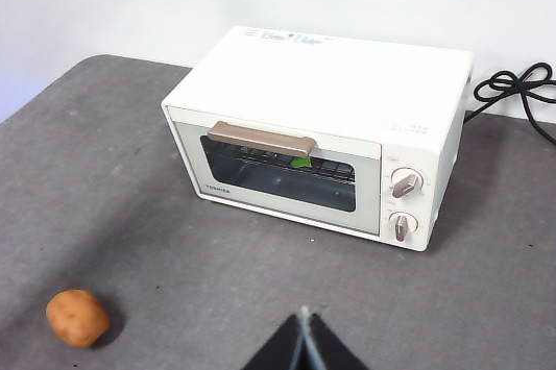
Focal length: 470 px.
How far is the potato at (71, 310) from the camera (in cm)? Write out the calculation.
Physical span ≈ 7.9 cm
Edges: (56, 294), (96, 338)
Apparent span = sqrt((96 - 56)^2 + (338 - 294)^2) = 59 px
Depth = focal length * physical span / apparent span = 470 * 7.9 / 59 = 62.9 cm
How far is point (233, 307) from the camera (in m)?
0.633
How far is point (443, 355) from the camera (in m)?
0.565
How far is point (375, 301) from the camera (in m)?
0.622
